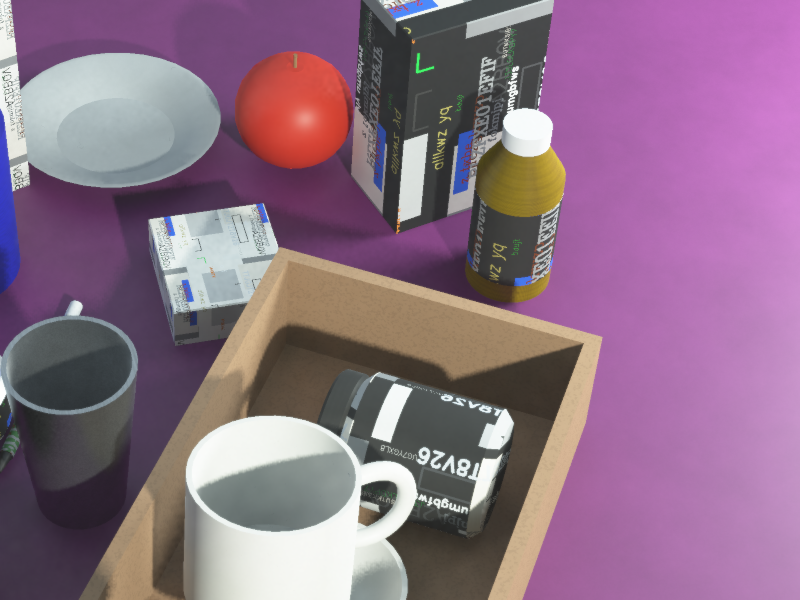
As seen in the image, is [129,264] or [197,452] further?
[129,264]

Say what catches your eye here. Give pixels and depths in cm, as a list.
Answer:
- mug [279,496]: 101.3 cm
- plate [117,119]: 130.5 cm

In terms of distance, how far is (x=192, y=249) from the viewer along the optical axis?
3.872 ft

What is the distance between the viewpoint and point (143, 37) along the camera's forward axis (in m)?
1.380

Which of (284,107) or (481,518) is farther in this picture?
(284,107)

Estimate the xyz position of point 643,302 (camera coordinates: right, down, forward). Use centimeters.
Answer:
(15.8, 0.2, 121.4)

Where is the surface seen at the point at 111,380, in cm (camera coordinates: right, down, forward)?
(-16.0, 4.5, 104.0)

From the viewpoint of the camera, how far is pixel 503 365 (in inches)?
43.85

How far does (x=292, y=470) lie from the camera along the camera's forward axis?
100.0 cm

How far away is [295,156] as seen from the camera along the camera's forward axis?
1250mm

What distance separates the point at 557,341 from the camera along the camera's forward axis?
1086 millimetres

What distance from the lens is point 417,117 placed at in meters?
1.179

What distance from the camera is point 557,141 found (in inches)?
52.11

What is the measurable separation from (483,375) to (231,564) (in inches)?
9.93

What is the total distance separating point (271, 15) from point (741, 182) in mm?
374

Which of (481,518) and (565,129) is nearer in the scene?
(481,518)

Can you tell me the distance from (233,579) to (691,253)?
0.453 meters

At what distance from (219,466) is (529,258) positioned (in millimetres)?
288
